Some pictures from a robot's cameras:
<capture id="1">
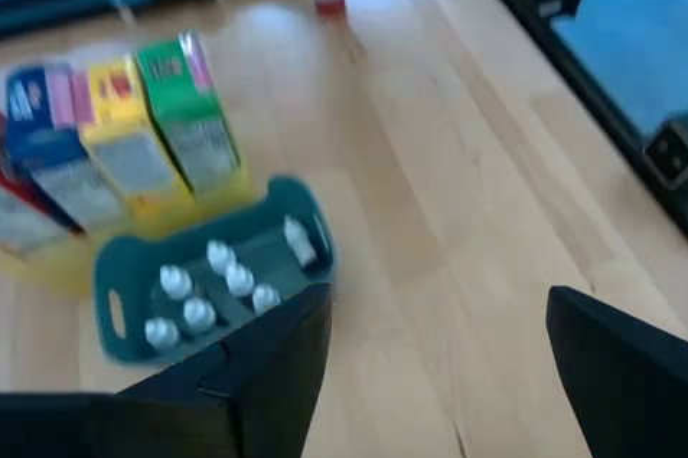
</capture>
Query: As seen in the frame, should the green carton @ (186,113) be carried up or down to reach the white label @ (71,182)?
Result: down
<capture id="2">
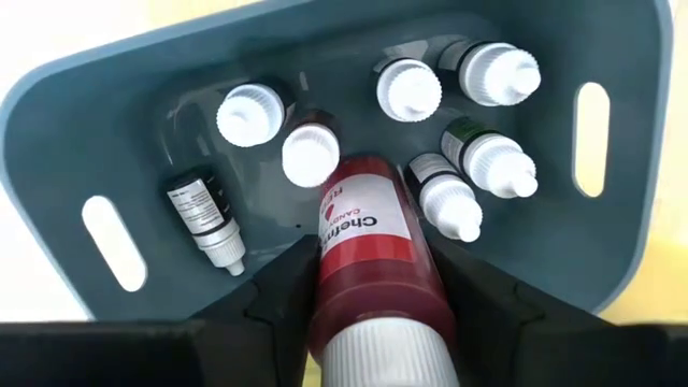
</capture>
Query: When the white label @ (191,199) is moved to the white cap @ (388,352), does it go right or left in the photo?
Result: right
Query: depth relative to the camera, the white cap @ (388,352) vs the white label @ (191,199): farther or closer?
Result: closer
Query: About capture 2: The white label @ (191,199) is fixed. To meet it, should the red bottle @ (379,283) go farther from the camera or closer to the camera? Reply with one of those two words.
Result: farther
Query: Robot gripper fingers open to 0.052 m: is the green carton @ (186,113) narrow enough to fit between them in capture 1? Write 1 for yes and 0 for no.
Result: 1
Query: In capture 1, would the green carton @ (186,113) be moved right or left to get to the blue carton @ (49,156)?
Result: left
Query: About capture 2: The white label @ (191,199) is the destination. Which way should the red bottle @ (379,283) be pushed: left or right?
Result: left
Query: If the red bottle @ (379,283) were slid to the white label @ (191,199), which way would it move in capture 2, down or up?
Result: up
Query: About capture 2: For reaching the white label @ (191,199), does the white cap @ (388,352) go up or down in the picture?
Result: up
